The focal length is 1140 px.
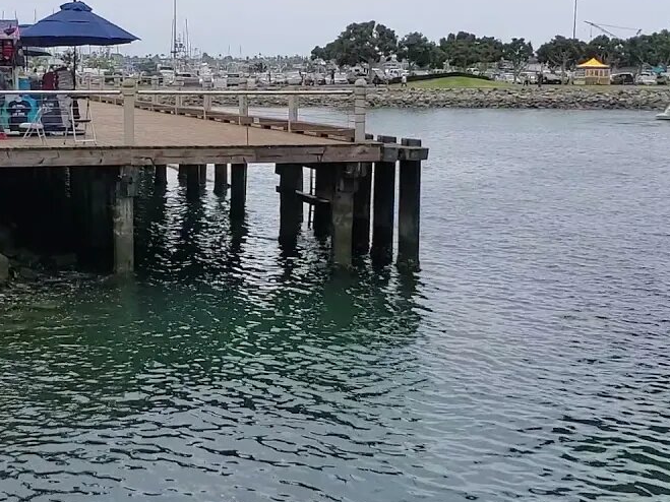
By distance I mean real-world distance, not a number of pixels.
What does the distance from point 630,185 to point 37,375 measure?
1138 inches

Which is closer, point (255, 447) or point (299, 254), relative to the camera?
point (255, 447)

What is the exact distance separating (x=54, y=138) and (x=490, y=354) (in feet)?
28.0

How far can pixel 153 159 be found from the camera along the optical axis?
18.2 meters

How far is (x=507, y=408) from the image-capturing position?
12.8 meters

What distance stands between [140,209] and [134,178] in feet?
33.4

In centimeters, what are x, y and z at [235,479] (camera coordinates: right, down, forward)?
(-91, 208, 1038)

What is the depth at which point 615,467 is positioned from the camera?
11.1 metres

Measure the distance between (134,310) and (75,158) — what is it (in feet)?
9.21

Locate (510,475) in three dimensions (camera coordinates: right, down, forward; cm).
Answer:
(161, 207, 1078)

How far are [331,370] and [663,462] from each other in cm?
433

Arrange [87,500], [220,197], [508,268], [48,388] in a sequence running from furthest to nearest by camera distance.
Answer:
[220,197] → [508,268] → [48,388] → [87,500]

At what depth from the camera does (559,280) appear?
20.6m

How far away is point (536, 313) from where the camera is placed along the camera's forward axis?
1774 centimetres

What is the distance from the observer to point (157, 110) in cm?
3824

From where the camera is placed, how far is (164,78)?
68735 millimetres

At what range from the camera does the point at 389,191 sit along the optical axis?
21759 millimetres

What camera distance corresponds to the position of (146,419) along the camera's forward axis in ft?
39.2

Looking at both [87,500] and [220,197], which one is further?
[220,197]

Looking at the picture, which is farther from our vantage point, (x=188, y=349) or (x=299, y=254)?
(x=299, y=254)

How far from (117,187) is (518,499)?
1035cm

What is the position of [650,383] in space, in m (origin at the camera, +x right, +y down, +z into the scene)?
(3.70, 1.57, 13.99)

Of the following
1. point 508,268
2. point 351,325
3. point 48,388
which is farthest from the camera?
point 508,268
